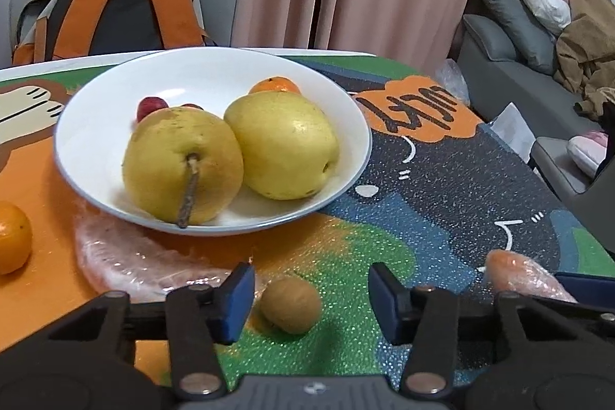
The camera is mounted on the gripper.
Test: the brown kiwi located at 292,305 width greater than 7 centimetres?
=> no
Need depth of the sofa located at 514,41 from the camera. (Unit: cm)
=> ~169.8 centimetres
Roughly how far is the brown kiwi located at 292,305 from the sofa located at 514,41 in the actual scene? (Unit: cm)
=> ~200.7 centimetres
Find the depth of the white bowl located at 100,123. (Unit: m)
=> ~0.238 metres
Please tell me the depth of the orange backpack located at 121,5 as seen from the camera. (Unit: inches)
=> ~21.7 inches
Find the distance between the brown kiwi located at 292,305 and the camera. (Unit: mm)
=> ~168 millimetres
